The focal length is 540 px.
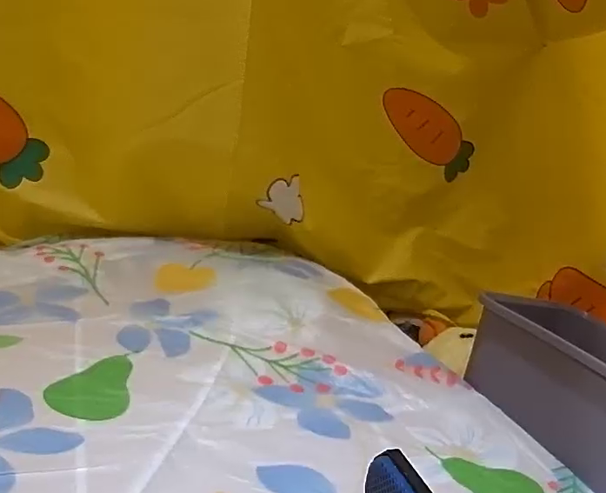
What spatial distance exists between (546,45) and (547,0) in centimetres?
8.1

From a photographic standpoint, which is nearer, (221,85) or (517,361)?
(517,361)

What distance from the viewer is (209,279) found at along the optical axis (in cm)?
52.5

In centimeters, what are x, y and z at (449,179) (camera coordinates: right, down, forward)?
(21.4, -9.8, 74.6)

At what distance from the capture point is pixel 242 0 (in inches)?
18.64

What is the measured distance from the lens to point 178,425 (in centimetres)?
31.6

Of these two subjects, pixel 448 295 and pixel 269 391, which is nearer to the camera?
pixel 269 391

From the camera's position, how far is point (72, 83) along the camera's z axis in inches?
19.90

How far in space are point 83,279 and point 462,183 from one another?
1.778 feet

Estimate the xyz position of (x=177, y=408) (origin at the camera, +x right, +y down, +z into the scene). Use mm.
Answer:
(-81, 107, 334)

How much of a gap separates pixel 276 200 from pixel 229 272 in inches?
3.85

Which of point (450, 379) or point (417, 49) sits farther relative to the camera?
point (417, 49)

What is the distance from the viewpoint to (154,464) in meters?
0.275

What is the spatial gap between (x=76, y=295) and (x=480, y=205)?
582mm

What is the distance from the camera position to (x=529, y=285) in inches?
28.54

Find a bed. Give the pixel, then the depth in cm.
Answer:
(72, 459), 26.1 cm

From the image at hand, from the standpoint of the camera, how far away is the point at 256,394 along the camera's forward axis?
14.67 inches

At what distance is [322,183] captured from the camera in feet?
2.096

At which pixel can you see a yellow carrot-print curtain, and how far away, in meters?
(159,24), 0.475 meters

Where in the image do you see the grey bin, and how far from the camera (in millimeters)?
[585, 372], 355 millimeters
